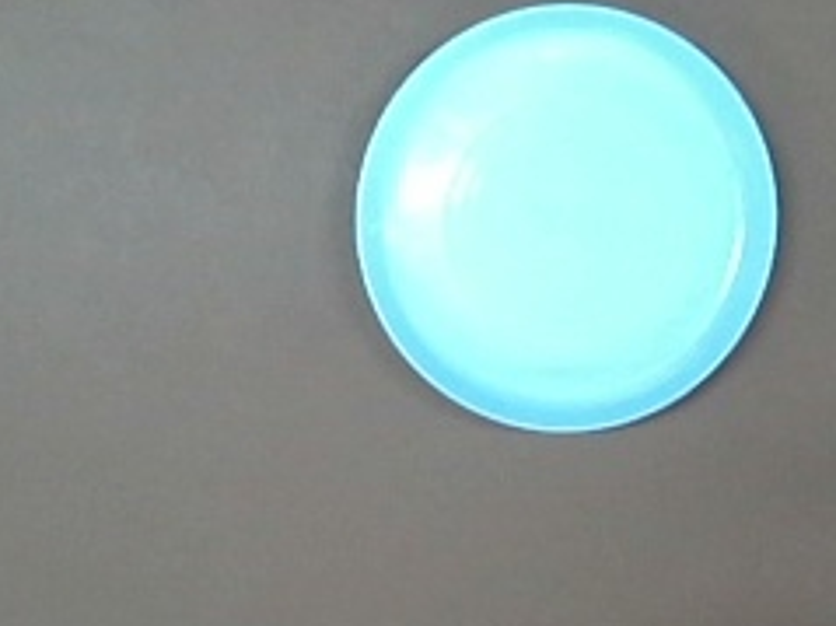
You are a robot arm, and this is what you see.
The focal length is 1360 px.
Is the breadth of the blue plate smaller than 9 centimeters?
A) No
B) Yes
A
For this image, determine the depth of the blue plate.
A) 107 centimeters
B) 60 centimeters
B
